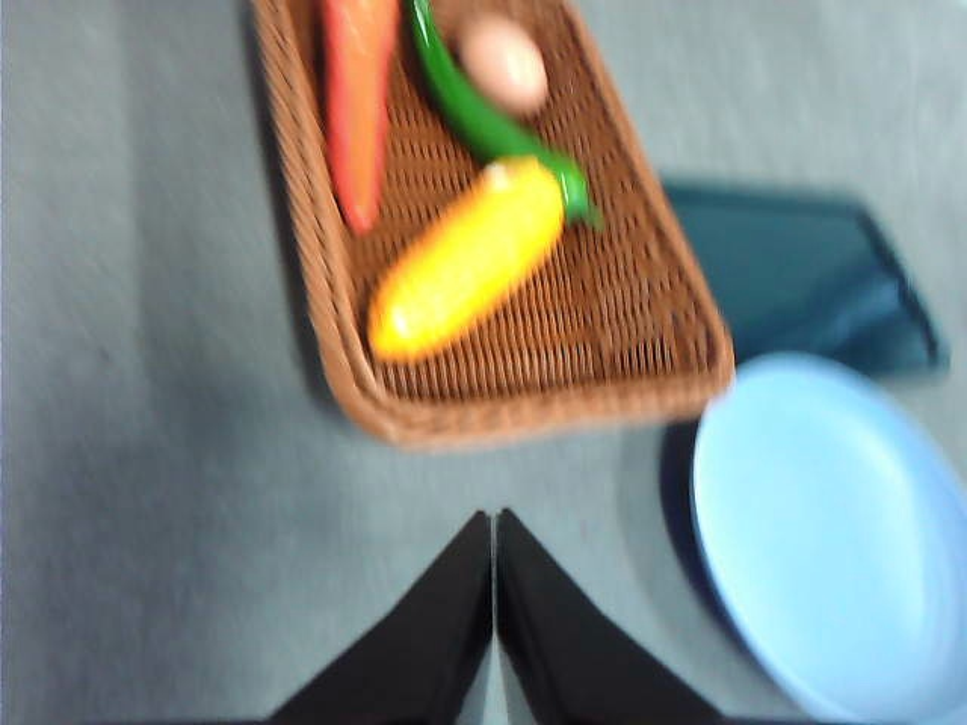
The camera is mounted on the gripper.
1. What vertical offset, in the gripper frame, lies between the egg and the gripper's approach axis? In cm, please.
9.5 cm up
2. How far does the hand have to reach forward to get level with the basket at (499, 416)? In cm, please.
about 13.5 cm
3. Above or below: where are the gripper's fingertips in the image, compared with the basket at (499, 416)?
below
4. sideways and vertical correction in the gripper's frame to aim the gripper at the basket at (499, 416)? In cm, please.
0.1 cm to the right / 4.1 cm down
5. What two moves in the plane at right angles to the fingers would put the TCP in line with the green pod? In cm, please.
1.1 cm to the left / 6.6 cm up
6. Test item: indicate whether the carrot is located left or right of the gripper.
left
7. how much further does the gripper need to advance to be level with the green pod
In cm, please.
about 30.4 cm
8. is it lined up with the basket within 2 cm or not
no
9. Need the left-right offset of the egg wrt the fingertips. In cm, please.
0.5 cm to the right
